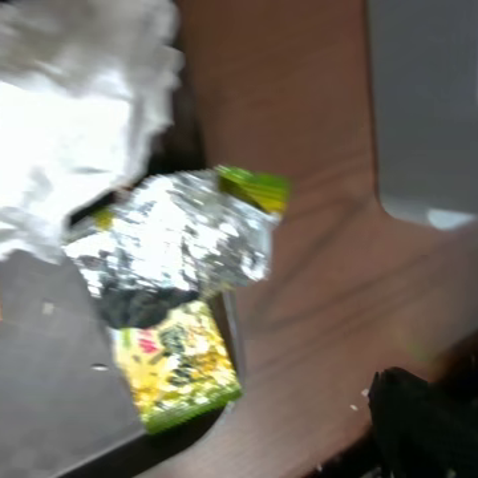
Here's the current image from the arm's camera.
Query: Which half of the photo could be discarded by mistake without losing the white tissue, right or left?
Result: Right.
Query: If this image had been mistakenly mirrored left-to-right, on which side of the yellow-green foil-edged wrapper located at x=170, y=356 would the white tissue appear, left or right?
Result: Right.
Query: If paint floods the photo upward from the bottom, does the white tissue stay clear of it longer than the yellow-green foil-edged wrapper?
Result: Yes.
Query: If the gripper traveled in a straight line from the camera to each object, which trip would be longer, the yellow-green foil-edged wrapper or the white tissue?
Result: The yellow-green foil-edged wrapper.
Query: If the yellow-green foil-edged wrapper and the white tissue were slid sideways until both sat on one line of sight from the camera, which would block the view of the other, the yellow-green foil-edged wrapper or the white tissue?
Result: The white tissue.
